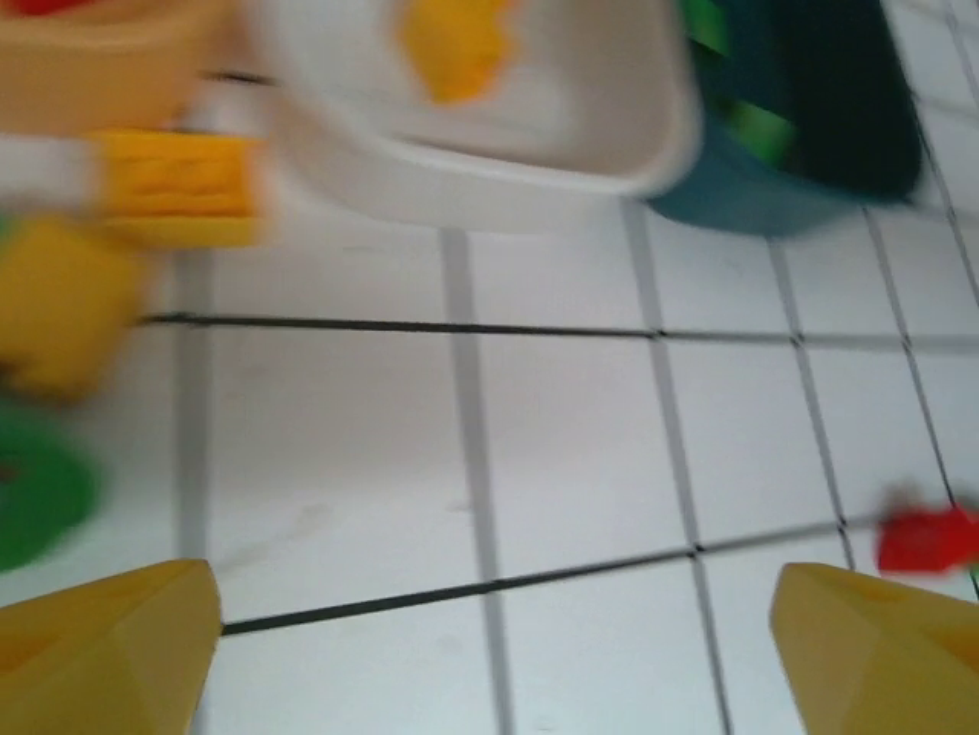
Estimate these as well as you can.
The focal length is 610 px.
Lining the jaws up with the orange container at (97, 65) requires a translation of 10.7 cm to the left and 7.4 cm up.
The left/right displacement of the white plastic tray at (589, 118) relative to the tool tip is 4.6 cm to the right.
The red lego at (926, 542) lies roughly 31.2 cm from the fingertips.
The tool-frame vertical offset from the gripper line to the white plastic tray comes out to 5.2 cm up.
